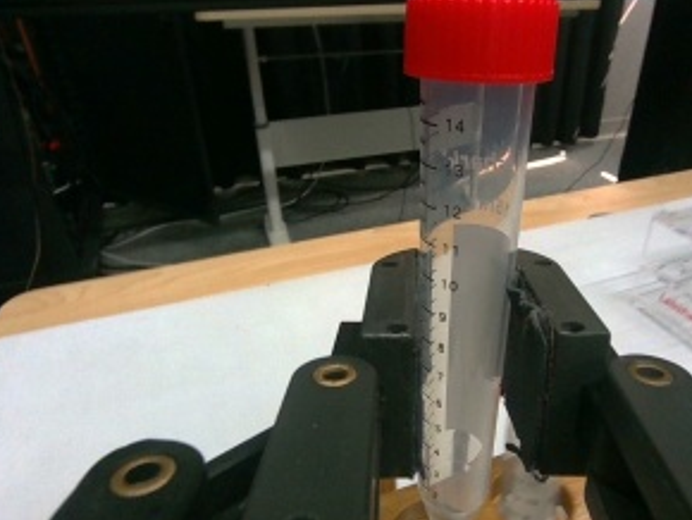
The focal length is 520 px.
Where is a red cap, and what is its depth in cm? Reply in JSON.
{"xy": [480, 32], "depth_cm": 6.2}
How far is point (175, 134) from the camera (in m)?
1.510
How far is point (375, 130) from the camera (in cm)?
176.4
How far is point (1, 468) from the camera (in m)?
0.254
